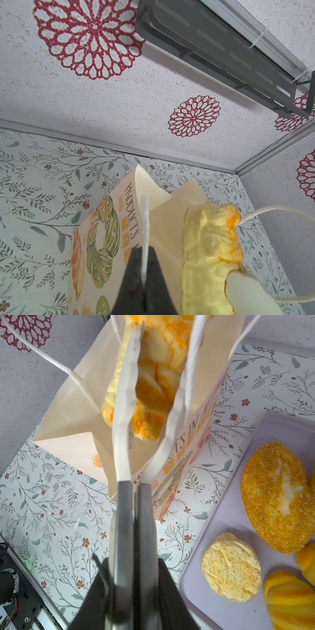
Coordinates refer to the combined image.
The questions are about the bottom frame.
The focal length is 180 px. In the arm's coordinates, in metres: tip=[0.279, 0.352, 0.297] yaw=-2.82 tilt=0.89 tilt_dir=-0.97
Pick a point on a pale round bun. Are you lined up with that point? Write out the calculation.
Pale round bun: pixel (230, 566)
Where the gripper would land if lowered straight down: (178, 550)
Gap right in the picture ≈ 0.080 m
Gap up in the picture ≈ -0.019 m
Picture right, in the arm's axes = (cos(yaw), sin(yaw)) = (cos(-2.82), sin(-2.82)) = (-0.949, -0.316)
Picture up, in the arm's axes = (-sin(yaw), cos(yaw)) = (0.316, -0.949)
Move = gap right × picture right + gap up × picture up = 0.080 × (-0.949, -0.316) + (-0.019) × (0.316, -0.949) = (-0.082, -0.007) m
Goal = tip + move = (0.279, 0.352) + (-0.082, -0.007) = (0.197, 0.345) m
Length of the move = √((-0.082)² + (-0.007)²) = 0.082 m
Lined up (within 0.02 m)? 0.082 ≥ 0.02, so no
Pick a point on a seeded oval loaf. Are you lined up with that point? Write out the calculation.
Seeded oval loaf: pixel (279, 498)
Where the gripper would land if lowered straight down: (178, 550)
Gap right in the picture ≈ 0.162 m
Gap up in the picture ≈ 0.071 m
Picture right, in the arm's axes = (cos(yaw), sin(yaw)) = (cos(-2.82), sin(-2.82)) = (-0.949, -0.316)
Picture up, in the arm's axes = (-sin(yaw), cos(yaw)) = (0.316, -0.949)
Move = gap right × picture right + gap up × picture up = 0.162 × (-0.949, -0.316) + 0.071 × (0.316, -0.949) = (-0.131, -0.119) m
Goal = tip + move = (0.279, 0.352) + (-0.131, -0.119) = (0.148, 0.233) m
Length of the move = √((-0.131)² + (-0.119)²) = 0.177 m
Lined up (within 0.02 m)? 0.177 ≥ 0.02, so no
